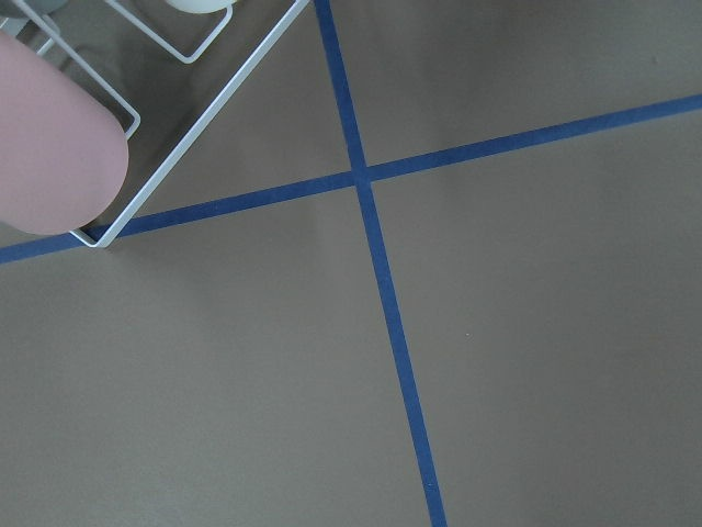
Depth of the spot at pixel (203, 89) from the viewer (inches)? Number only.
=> 12.7
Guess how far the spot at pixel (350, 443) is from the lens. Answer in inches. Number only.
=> 13.0
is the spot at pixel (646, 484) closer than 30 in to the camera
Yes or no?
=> yes
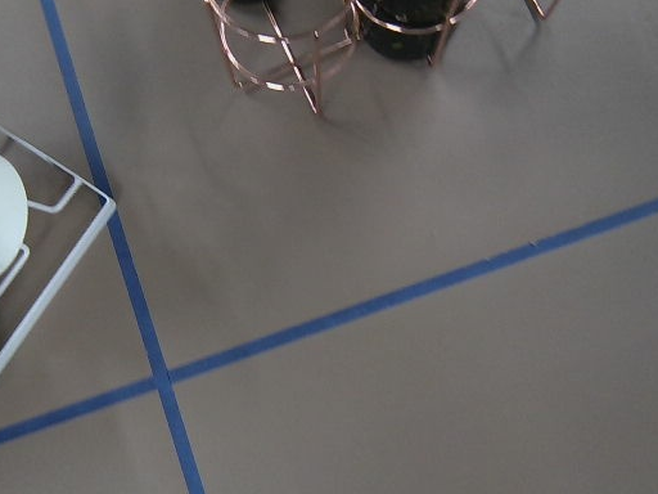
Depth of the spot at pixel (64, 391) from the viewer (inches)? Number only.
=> 15.3
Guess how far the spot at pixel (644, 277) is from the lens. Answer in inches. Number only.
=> 16.1
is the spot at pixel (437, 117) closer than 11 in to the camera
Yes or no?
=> no
